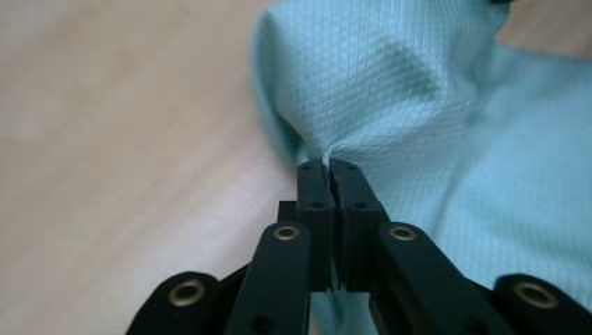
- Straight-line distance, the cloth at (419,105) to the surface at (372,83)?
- Close to 21 millimeters.
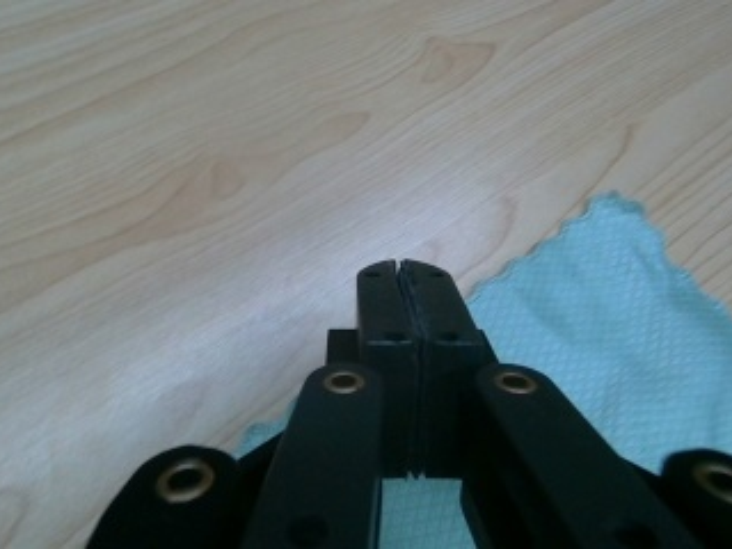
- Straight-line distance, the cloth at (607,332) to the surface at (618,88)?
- Close to 108 millimeters.
